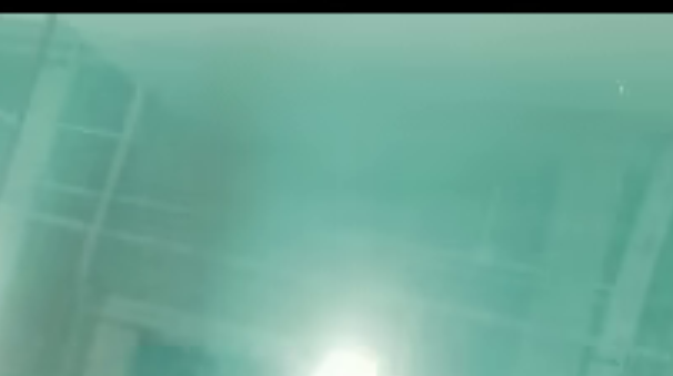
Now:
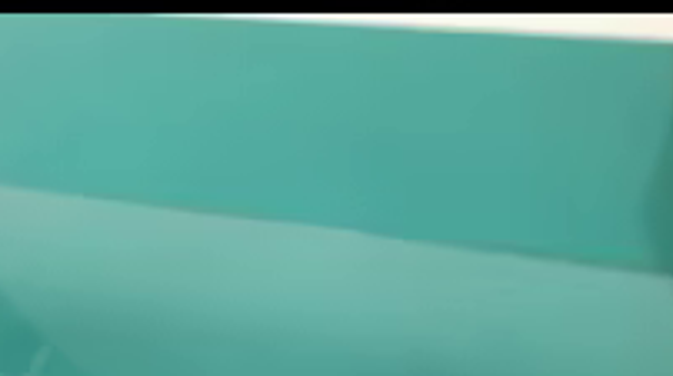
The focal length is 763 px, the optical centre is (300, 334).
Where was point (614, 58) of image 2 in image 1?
out of view
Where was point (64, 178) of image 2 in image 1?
out of view
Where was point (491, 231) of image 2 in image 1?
out of view
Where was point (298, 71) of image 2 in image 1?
out of view
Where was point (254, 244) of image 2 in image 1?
out of view
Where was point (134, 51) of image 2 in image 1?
out of view
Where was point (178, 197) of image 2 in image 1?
out of view
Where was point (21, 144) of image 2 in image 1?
out of view
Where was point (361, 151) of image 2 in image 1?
out of view
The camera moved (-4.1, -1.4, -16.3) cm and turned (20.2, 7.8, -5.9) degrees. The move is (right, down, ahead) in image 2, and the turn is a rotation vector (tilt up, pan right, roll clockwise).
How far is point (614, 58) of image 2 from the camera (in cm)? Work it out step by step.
Same point in image 1: out of view, so can't triangulate
Depth ≈ 74.6 cm
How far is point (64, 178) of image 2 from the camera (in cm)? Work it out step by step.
Same point in image 1: out of view, so can't triangulate
Depth ≈ 84.6 cm
